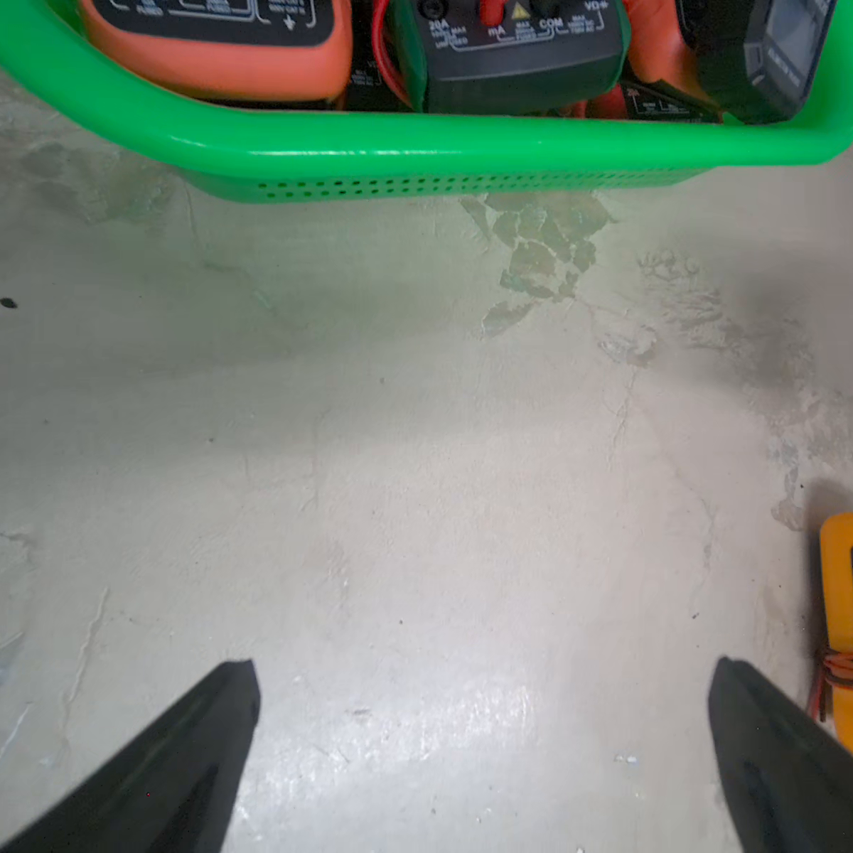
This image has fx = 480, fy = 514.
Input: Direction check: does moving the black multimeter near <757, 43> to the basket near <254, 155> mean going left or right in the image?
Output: Left.
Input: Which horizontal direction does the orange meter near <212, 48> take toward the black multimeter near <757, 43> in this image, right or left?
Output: Right.
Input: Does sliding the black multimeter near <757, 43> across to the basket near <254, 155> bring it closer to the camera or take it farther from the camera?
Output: Closer.
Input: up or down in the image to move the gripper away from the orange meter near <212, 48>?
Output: Down.
